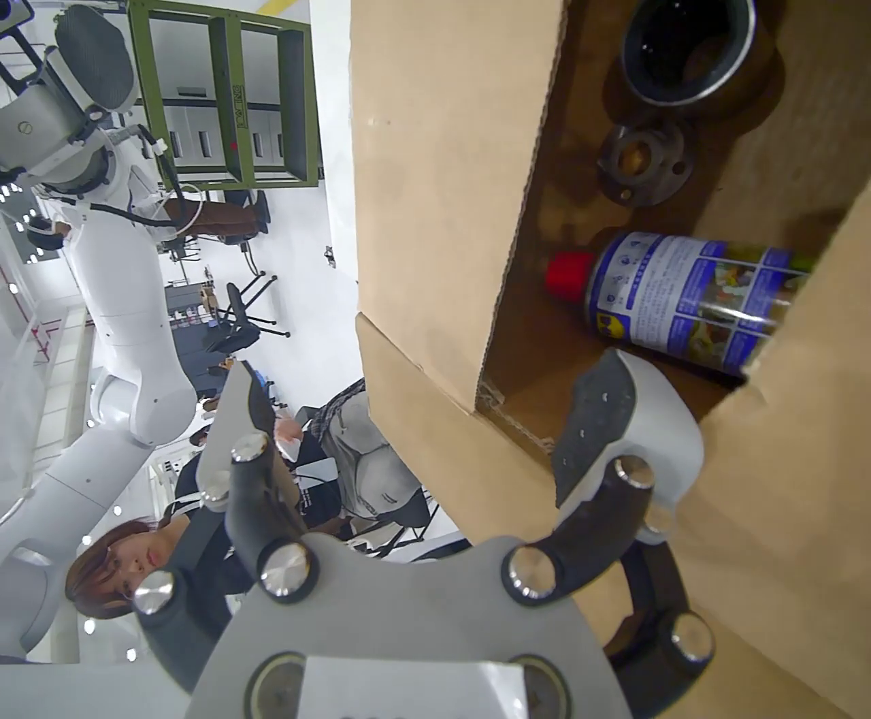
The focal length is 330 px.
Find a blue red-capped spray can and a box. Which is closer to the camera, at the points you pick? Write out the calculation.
Blue red-capped spray can: at (680, 300), depth ≈ 14.8 cm
Box: at (435, 204), depth ≈ 12.2 cm
Comparison: 12.2 < 14.8
Answer: box
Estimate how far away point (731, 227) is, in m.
0.167
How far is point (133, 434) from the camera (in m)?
0.418
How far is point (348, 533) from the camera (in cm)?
107.1
